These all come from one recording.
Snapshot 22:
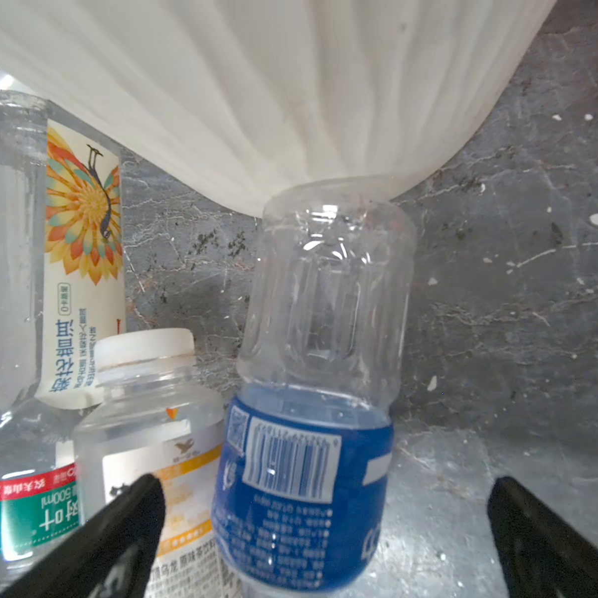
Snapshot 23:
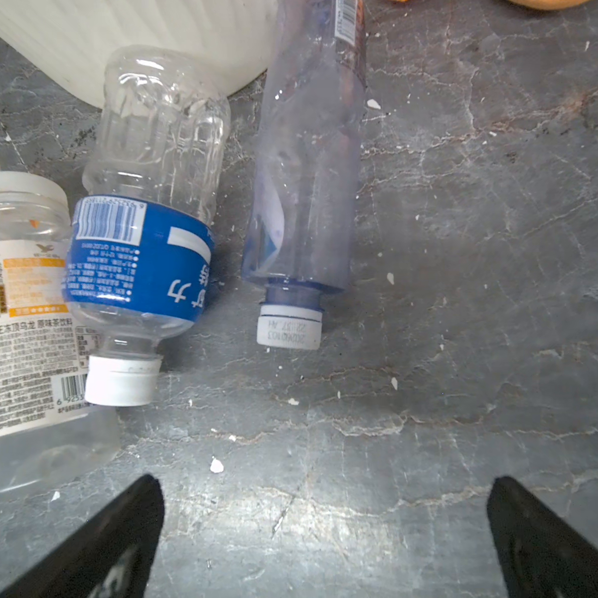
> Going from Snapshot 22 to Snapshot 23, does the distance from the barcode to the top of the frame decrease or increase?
decrease
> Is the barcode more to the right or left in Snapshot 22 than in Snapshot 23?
right
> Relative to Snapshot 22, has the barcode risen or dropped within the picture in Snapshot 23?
risen
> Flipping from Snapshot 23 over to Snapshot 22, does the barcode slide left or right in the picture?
right
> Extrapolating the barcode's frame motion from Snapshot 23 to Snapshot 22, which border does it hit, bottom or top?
bottom
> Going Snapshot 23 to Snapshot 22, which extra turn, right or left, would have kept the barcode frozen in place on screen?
right
